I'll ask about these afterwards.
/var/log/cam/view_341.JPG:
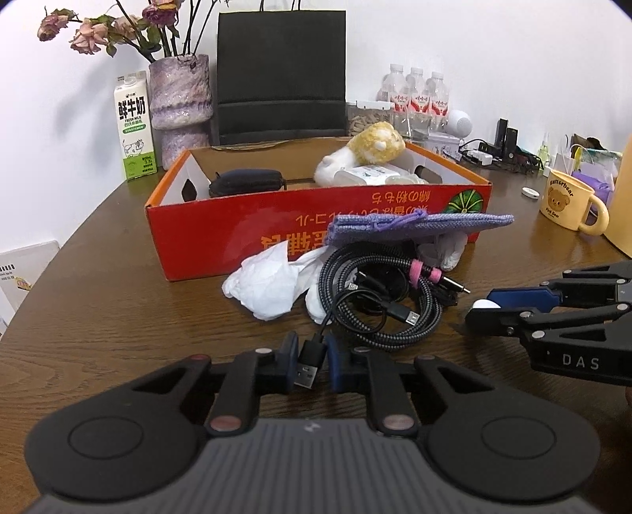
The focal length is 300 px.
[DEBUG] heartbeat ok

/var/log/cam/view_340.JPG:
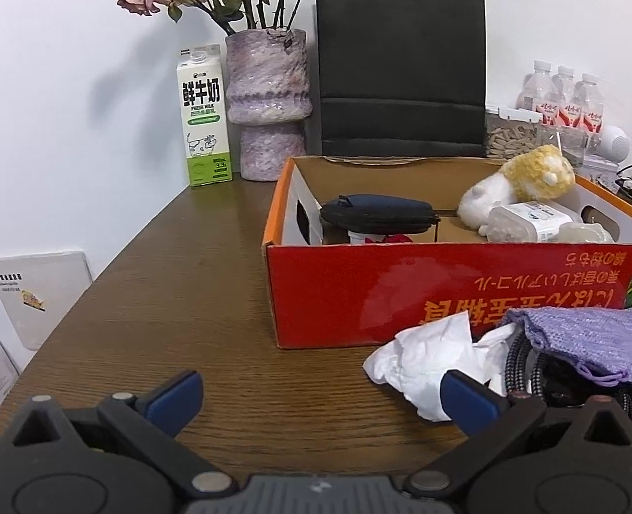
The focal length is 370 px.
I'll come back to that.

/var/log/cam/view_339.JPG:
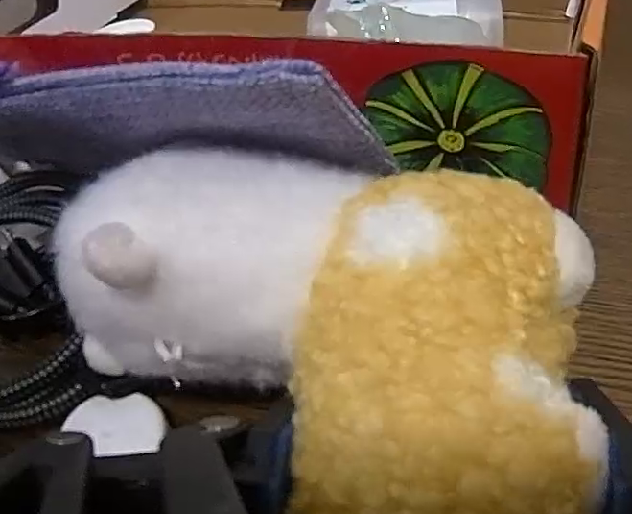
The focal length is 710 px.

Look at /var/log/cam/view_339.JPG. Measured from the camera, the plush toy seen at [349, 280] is 5 in away.
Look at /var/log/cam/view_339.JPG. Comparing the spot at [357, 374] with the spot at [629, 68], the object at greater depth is the spot at [629, 68].
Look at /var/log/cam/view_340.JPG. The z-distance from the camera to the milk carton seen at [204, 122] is 22 in.
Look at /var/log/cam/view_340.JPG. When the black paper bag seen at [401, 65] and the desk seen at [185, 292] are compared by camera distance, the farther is the black paper bag.
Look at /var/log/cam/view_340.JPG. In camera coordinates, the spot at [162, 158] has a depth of 27 in.
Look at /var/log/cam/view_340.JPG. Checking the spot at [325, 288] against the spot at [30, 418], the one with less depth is the spot at [30, 418].
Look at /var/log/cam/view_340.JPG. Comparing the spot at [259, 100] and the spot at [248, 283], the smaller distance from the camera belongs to the spot at [248, 283].
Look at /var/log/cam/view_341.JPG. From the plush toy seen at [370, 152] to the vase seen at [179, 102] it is 15 in.
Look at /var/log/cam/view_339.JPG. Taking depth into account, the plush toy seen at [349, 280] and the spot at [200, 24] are 14 in apart.
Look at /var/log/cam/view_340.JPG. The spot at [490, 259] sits 8 in from the camera.
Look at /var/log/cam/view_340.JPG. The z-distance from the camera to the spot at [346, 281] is 8 in.
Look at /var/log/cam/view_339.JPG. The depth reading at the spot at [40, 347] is 8 in.
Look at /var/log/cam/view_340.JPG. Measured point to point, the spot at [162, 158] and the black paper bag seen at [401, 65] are 19 in apart.
